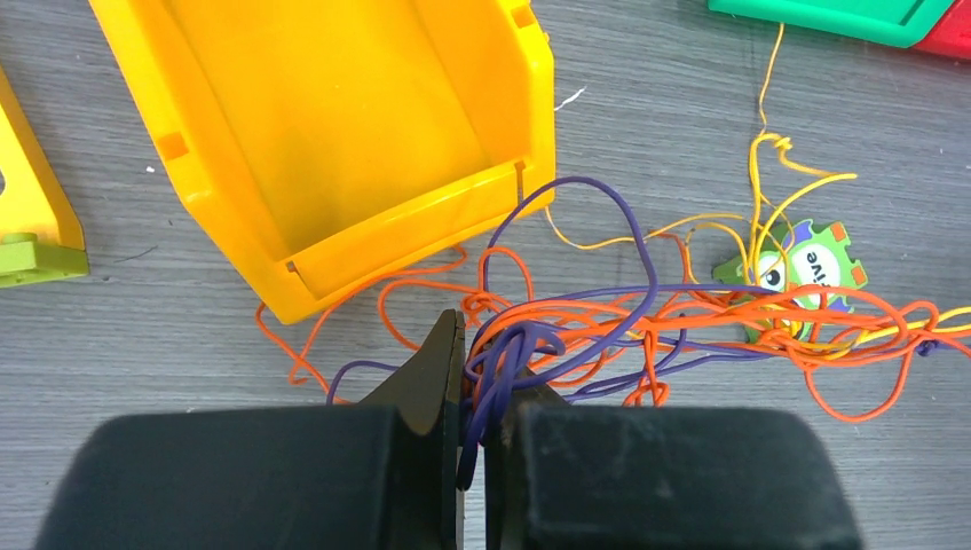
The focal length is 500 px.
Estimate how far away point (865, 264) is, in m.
0.275
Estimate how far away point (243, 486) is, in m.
0.031
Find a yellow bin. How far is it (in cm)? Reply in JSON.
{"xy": [348, 117], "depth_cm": 22.2}
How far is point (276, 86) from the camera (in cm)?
21.6
